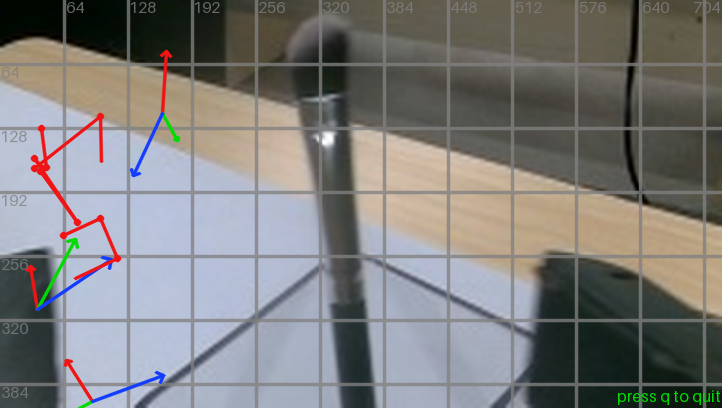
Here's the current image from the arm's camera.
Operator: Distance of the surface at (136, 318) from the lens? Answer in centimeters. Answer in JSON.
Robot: {"value_cm": 27.8}
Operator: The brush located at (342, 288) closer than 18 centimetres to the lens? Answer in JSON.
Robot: {"value": true}
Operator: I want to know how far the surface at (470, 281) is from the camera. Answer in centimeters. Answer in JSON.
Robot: {"value_cm": 29.7}
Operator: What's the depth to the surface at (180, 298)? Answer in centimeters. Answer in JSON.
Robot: {"value_cm": 28.8}
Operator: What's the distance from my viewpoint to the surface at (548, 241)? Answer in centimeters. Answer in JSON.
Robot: {"value_cm": 34.8}
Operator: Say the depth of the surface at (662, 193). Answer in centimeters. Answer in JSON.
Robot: {"value_cm": 151.8}
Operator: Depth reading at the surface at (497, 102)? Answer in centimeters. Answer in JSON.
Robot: {"value_cm": 164.9}
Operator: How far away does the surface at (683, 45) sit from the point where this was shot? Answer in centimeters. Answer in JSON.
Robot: {"value_cm": 132.0}
